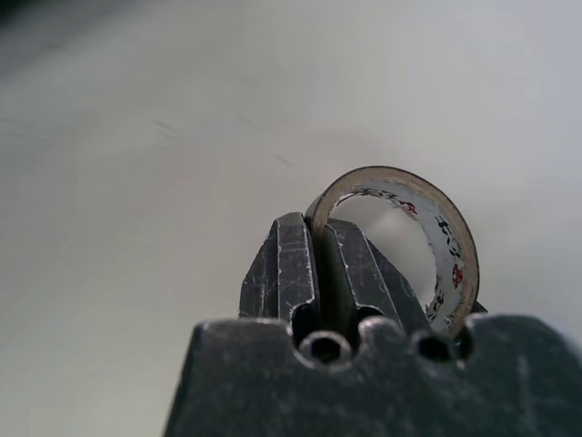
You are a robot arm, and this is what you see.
Let me know the depth of pixel (463, 270). Use metres.
Answer: 0.104 m
Pixel (399, 201) is how far from the camera in metres?
Answer: 0.117 m
Pixel (341, 417) vs pixel (245, 287), which is nearer the lens?
Answer: Pixel (341, 417)
